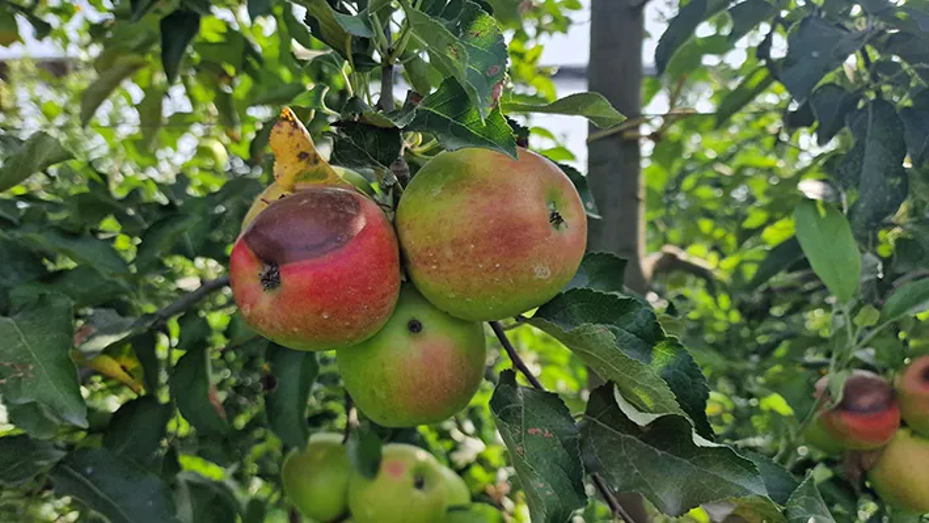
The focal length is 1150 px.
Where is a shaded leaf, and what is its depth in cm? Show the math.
Position in the image: (828, 247)
Edges: (807, 199), (851, 298)
Span in the image = √((851 − 807)² + (298 − 199)²) = 108 px
True span ≈ 5.6 cm
Depth = focal length × true span ÷ span in the image = 1150 × 5.6 ÷ 108 = 59.6 cm
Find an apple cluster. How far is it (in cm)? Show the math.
Position in the image: (410, 274)
Edges: (243, 316), (586, 224)
Span in the image = √((586 − 243)² + (316 − 224)²) = 355 px
True span ≈ 13.8 cm
Depth = focal length × true span ÷ span in the image = 1150 × 13.8 ÷ 355 = 44.7 cm
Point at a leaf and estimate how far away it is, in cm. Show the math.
Position in the image: (628, 351)
Edges: (554, 298), (712, 429)
Span in the image = √((712 − 554)² + (429 − 298)²) = 205 px
True span ≈ 8.3 cm
Depth = focal length × true span ÷ span in the image = 1150 × 8.3 ÷ 205 = 46.6 cm
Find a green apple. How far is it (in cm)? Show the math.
Position in the image: (490, 232)
Edges: (397, 231), (586, 232)
Span in the image = √((586 − 397)² + (232 − 231)²) = 189 px
True span ≈ 7.3 cm
Depth = focal length × true span ÷ span in the image = 1150 × 7.3 ÷ 189 = 44.4 cm
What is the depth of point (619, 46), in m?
0.758
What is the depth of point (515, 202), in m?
0.443
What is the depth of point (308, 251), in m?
0.432
